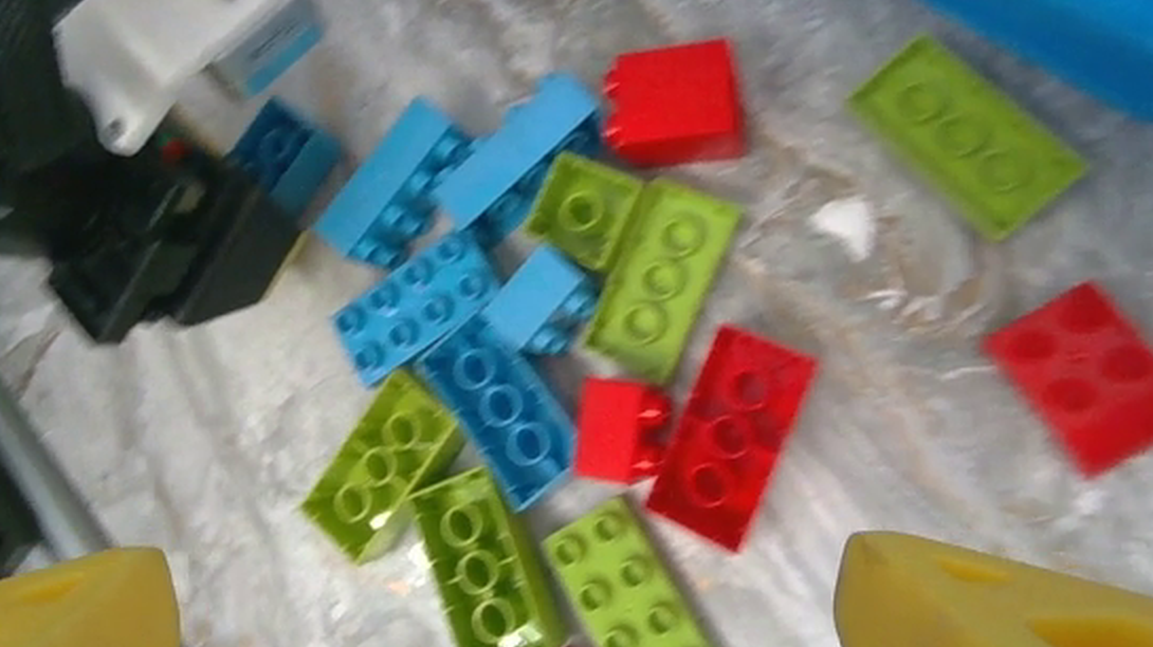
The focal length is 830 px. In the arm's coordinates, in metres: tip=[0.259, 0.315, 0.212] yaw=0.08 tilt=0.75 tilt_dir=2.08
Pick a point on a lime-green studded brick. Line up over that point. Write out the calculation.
Lime-green studded brick: at (993, 159)
Spot straight below the gripper: (710, 500)
Error right in the picture ≈ 0.091 m
Error up in the picture ≈ 0.100 m
Picture right, in the arm's axes = (cos(yaw), sin(yaw)) = (cos(0.08), sin(0.08)) = (0.997, 0.080)
Picture up, in the arm's axes = (-sin(yaw), cos(yaw)) = (-0.080, 0.997)
Move = error right × picture right + error up × picture up = 0.091 × (0.997, 0.080) + 0.100 × (-0.080, 0.997) = (0.083, 0.107) m
Goal = tip + move = (0.259, 0.315) + (0.083, 0.107) = (0.342, 0.422) m
Distance to move = √(0.083² + 0.107²) = 0.135 m
Already lined up (within 0.02 m)? 0.135 ≥ 0.02, so no
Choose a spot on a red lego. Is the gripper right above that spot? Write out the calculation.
Red lego: at (754, 381)
Spot straight below the gripper: (710, 500)
Error right in the picture ≈ 0.016 m
Error up in the picture ≈ 0.035 m
Picture right, in the arm's axes = (cos(yaw), sin(yaw)) = (cos(0.08), sin(0.08)) = (0.997, 0.080)
Picture up, in the arm's axes = (-sin(yaw), cos(yaw)) = (-0.080, 0.997)
Move = error right × picture right + error up × picture up = 0.016 × (0.997, 0.080) + 0.035 × (-0.080, 0.997) = (0.013, 0.036) m
Goal = tip + move = (0.259, 0.315) + (0.013, 0.036) = (0.272, 0.351) m
Distance to move = √(0.013² + 0.036²) = 0.038 m
Lined up (within 0.02 m)? 0.038 ≥ 0.02, so no
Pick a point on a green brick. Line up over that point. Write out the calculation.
Green brick: at (485, 561)
Spot straight below the gripper: (710, 500)
Error right in the picture ≈ -0.078 m
Error up in the picture ≈ -0.021 m
Picture right, in the arm's axes = (cos(yaw), sin(yaw)) = (cos(0.08), sin(0.08)) = (0.997, 0.080)
Picture up, in the arm's axes = (-sin(yaw), cos(yaw)) = (-0.080, 0.997)
Move = error right × picture right + error up × picture up = -0.078 × (0.997, 0.080) + (-0.021) × (-0.080, 0.997) = (-0.076, -0.027) m
Goal = tip + move = (0.259, 0.315) + (-0.076, -0.027) = (0.183, 0.288) m
Distance to move = √((-0.076)² + (-0.027)²) = 0.081 m
Already lined up (within 0.02 m)? 0.081 ≥ 0.02, so no
